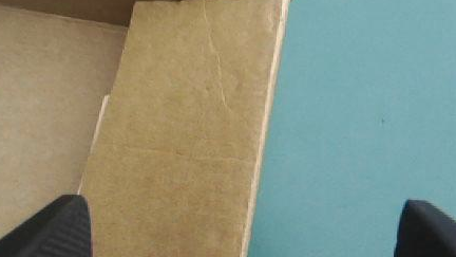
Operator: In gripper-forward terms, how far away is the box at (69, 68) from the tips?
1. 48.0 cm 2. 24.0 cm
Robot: 2. 24.0 cm
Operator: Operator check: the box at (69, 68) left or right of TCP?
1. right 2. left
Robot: 2. left
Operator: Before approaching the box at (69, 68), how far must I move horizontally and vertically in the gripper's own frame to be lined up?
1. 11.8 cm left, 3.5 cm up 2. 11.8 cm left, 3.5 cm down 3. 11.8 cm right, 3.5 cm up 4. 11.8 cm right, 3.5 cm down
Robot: 2. 11.8 cm left, 3.5 cm down
